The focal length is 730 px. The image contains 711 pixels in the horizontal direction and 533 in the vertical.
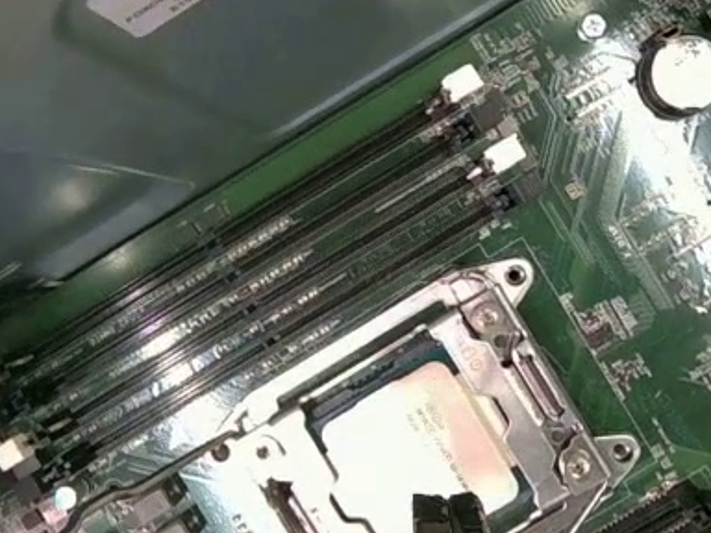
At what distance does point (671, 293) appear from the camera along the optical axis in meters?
0.19

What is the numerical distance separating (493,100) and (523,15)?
3.2 centimetres

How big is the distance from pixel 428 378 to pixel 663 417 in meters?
0.07

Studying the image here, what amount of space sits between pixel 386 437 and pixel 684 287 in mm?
89

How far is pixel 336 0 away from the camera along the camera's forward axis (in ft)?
0.42

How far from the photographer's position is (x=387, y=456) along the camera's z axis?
0.635ft

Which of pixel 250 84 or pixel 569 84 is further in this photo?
pixel 569 84

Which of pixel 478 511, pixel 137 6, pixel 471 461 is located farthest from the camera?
pixel 471 461

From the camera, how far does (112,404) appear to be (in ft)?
0.68

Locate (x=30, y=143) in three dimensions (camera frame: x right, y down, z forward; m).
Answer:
(-0.050, -0.019, 0.116)

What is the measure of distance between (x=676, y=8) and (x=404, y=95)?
3.05 inches

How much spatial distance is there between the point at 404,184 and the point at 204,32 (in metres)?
0.09

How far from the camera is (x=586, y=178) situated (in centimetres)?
19.3

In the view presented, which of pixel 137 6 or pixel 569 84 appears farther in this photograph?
pixel 569 84

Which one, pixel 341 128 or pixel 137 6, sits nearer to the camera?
pixel 137 6

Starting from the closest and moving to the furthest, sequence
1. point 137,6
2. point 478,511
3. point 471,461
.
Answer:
point 137,6, point 478,511, point 471,461

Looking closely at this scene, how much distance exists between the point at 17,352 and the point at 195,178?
0.238 feet

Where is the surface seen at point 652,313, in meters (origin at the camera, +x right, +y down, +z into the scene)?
(0.080, 0.013, 0.193)

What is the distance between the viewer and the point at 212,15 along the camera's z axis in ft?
0.34

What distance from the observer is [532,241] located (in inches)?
7.69

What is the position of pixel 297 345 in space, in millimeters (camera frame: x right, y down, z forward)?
(-16, 21, 202)

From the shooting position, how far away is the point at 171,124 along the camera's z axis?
142mm

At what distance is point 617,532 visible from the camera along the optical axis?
7.65 inches
